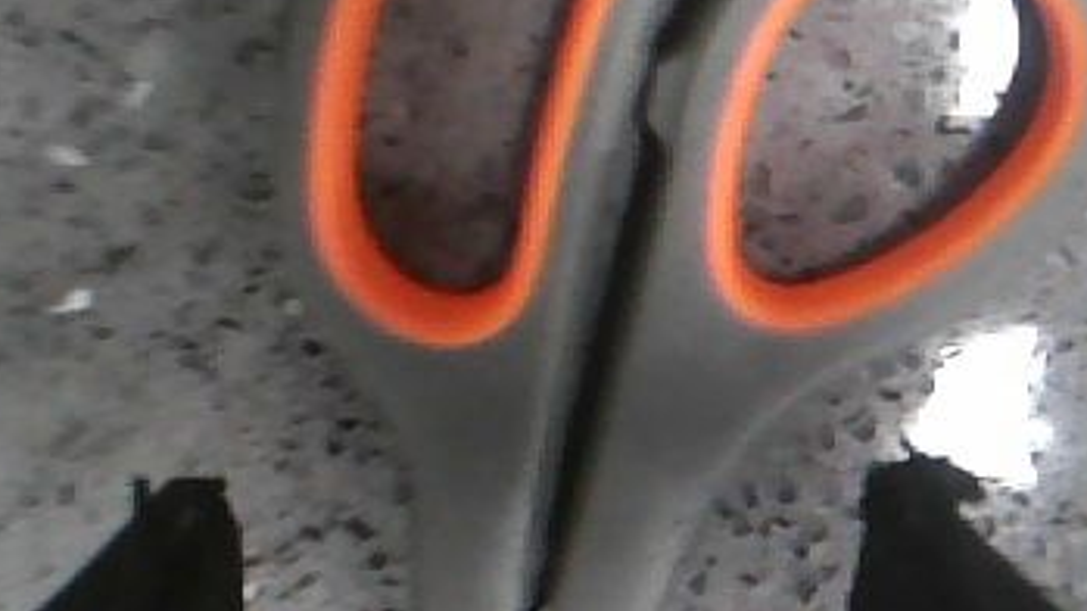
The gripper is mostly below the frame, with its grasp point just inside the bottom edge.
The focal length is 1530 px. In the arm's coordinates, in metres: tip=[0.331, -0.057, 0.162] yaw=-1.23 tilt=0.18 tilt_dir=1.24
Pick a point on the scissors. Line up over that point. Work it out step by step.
Scissors: pixel (571, 400)
Spot straight below the gripper: (594, 394)
Error right in the picture ≈ -0.003 m
Error up in the picture ≈ -0.001 m
Picture right, in the arm's axes = (cos(yaw), sin(yaw)) = (cos(-1.23), sin(-1.23)) = (0.334, -0.942)
Picture up, in the arm's axes = (-sin(yaw), cos(yaw)) = (0.942, 0.334)
Move = error right × picture right + error up × picture up = -0.003 × (0.334, -0.942) + (-0.001) × (0.942, 0.334) = (-0.002, 0.002) m
New position = tip + move = (0.331, -0.057) + (-0.002, 0.002) = (0.329, -0.055) m
Distance to move = √((-0.002)² + 0.002²) = 0.003 m
Already lined up (within 0.02 m)? 0.003 < 0.02, so yes
